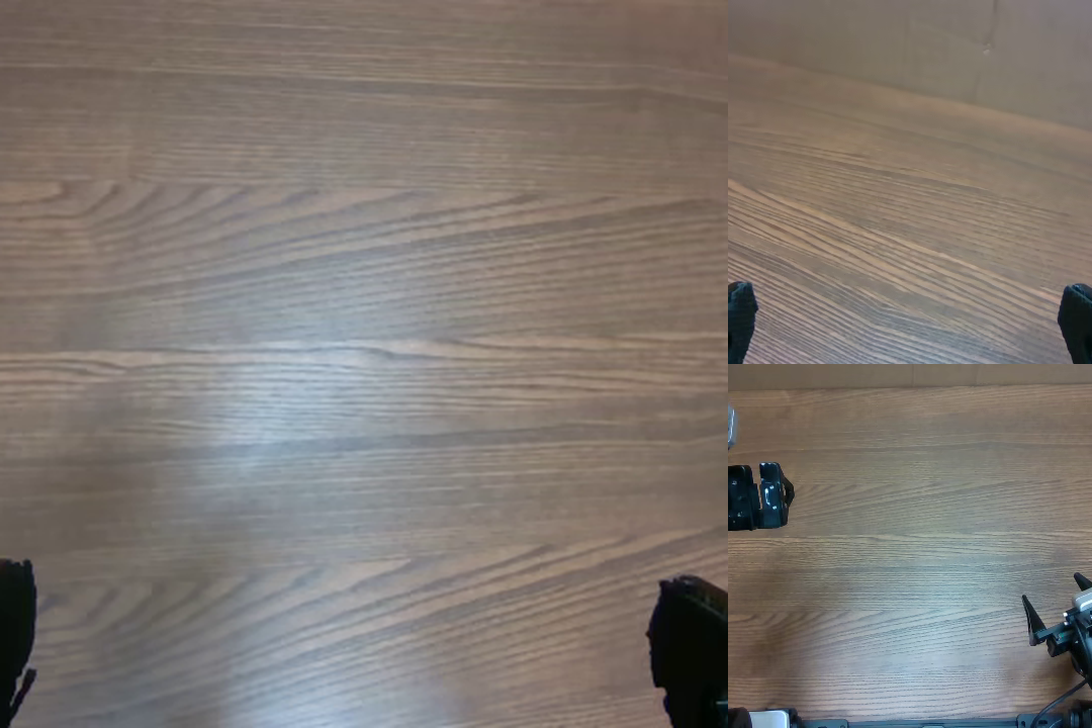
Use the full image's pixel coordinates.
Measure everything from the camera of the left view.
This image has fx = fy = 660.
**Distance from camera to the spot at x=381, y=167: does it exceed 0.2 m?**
Yes.

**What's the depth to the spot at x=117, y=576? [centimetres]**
43.9 cm.

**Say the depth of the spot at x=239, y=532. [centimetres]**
46.1 cm.

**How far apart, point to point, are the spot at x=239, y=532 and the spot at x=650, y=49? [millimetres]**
548 mm.

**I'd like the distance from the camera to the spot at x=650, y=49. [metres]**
0.596 m.

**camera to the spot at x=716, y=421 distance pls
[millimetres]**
563 mm.

